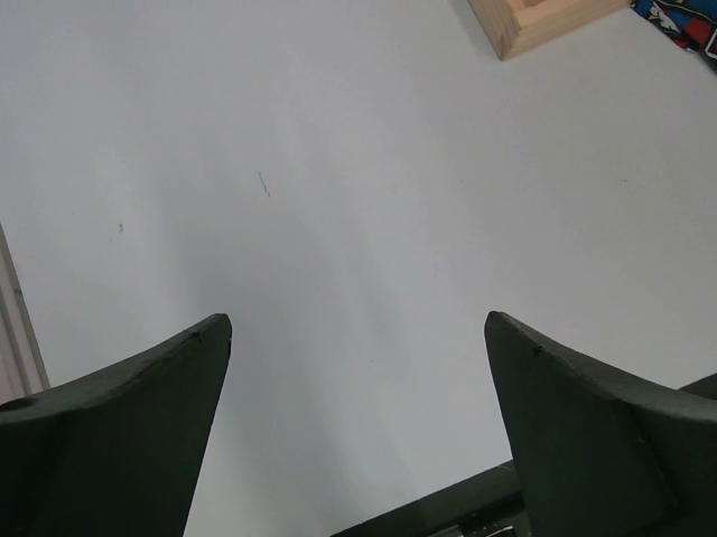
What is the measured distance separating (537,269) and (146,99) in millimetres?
406

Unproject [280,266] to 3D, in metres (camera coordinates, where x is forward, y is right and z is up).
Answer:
(0.401, -0.075, 0.005)

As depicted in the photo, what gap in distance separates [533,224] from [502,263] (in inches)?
1.89

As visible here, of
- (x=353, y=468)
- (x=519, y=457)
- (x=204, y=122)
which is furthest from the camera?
(x=204, y=122)

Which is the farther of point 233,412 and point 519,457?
point 233,412

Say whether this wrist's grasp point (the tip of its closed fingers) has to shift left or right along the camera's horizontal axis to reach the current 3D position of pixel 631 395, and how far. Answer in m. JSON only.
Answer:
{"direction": "right", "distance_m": 0.050}

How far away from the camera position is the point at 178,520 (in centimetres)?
10.7

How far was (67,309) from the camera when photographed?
0.395 metres

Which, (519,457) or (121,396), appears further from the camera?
(519,457)

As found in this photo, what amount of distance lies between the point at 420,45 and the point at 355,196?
16.6 centimetres

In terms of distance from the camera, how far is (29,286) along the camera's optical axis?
15.66 inches

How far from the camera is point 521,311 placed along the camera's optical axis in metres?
0.397

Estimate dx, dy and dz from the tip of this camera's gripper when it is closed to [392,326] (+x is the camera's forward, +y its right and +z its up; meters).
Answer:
(0.245, 0.029, -0.031)

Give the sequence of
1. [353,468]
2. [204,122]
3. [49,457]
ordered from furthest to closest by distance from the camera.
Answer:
[204,122], [353,468], [49,457]

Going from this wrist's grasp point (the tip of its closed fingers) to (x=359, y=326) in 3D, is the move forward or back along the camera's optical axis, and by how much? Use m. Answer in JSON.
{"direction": "forward", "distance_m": 0.245}

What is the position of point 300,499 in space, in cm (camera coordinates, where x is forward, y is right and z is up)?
(37.8, -5.3, -19.8)

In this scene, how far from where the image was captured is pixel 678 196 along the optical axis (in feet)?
1.343

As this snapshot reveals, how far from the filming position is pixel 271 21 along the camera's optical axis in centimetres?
43.0

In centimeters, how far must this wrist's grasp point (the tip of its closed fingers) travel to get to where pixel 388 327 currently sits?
24.9

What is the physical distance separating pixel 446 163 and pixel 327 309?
0.176 meters

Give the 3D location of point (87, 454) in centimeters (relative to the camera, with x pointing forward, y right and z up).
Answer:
(7.2, -4.6, -3.1)

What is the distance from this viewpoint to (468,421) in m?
0.386

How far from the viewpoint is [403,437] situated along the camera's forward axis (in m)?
0.384

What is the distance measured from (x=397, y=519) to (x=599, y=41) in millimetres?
491

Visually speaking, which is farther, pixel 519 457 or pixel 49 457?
pixel 519 457

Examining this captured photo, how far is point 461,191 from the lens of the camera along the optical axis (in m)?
0.409

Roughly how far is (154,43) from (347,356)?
1.179ft
